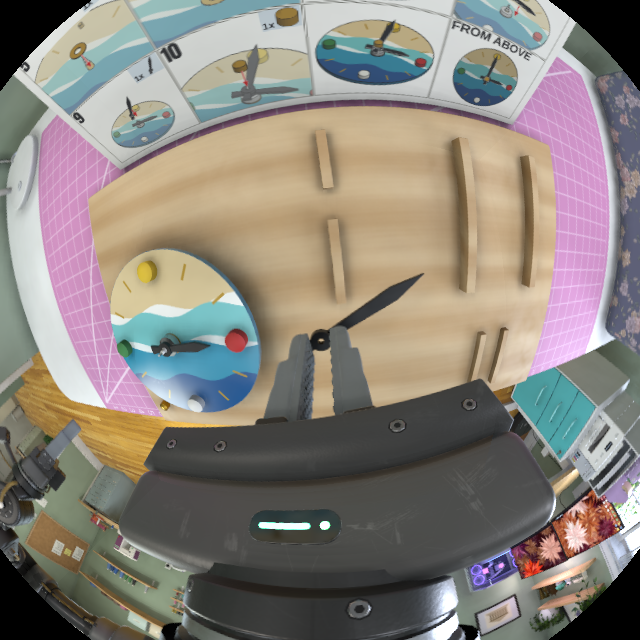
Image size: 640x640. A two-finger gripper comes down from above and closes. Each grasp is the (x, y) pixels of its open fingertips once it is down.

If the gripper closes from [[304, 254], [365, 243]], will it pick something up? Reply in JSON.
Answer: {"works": true}

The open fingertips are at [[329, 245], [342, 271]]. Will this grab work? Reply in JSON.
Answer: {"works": false, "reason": "too_narrow"}

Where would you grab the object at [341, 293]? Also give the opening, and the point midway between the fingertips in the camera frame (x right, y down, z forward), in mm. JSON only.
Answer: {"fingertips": [[317, 262], [355, 259]], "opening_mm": 31, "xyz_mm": [14, -48, 189]}

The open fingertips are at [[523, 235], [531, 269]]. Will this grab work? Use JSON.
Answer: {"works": false, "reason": "too_narrow"}

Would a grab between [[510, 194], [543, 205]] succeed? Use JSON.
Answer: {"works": true}

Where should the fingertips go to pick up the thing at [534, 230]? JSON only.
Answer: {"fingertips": [[514, 218], [541, 221]]}

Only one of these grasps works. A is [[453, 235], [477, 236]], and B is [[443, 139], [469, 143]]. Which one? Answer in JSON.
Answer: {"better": "A", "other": "off_balance"}

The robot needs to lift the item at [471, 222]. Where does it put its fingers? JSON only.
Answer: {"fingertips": [[450, 213], [480, 215]]}

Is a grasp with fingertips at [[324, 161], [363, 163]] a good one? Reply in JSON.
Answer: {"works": false, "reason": "finger_hits_object"}

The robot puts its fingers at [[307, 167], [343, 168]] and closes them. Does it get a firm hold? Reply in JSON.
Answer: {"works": true}

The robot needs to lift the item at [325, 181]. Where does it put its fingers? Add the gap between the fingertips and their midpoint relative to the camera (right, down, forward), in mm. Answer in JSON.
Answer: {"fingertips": [[304, 162], [343, 158]], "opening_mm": 31, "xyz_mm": [3, -125, 156]}

